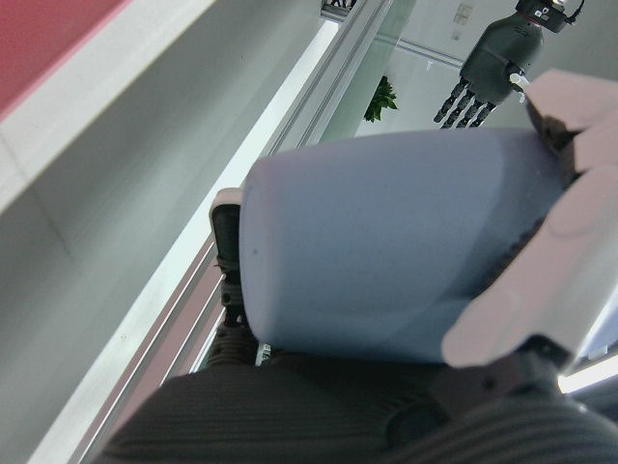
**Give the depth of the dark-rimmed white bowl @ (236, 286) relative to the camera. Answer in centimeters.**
no dark-rimmed white bowl in view

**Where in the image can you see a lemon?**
no lemon in this image

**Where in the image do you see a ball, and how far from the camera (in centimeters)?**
not in the image

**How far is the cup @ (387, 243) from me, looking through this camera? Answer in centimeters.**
10.0 centimeters

